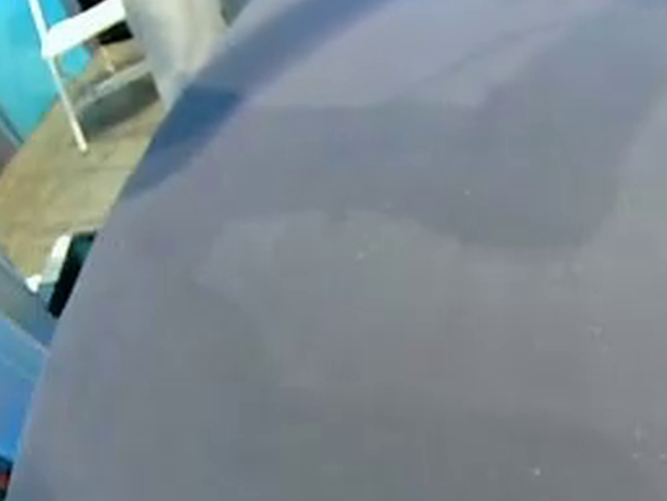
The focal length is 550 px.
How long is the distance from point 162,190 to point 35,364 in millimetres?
411

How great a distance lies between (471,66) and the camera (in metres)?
0.472

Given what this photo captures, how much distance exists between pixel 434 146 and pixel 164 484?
302 mm

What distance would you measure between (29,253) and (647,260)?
189.4 centimetres

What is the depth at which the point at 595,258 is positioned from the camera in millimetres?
324

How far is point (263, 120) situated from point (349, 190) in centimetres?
13.1

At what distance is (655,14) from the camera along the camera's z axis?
500mm

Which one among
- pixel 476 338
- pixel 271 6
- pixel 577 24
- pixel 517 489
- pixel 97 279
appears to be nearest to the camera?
pixel 517 489

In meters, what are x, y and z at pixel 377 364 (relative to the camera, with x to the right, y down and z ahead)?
(0.026, 0.067, 0.315)

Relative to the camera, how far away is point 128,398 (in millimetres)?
346

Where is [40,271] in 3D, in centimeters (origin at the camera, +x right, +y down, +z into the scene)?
(-97.9, 0.0, 163.7)

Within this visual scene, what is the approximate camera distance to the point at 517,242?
34.4 centimetres

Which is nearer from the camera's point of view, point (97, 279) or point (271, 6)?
point (97, 279)

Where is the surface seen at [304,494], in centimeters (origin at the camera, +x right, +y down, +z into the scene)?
(-2.0, 13.1, 27.9)

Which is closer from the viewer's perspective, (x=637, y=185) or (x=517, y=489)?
(x=517, y=489)

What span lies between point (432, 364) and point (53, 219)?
6.014ft

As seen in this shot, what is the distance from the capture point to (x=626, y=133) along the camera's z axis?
0.388m

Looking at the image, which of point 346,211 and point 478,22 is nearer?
point 346,211

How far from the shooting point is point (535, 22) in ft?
1.667

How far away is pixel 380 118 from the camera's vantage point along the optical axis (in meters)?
0.448

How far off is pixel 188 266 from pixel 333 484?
0.199 metres

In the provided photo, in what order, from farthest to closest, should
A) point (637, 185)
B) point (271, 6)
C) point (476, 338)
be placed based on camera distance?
point (271, 6) → point (637, 185) → point (476, 338)

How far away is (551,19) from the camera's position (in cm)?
50.8
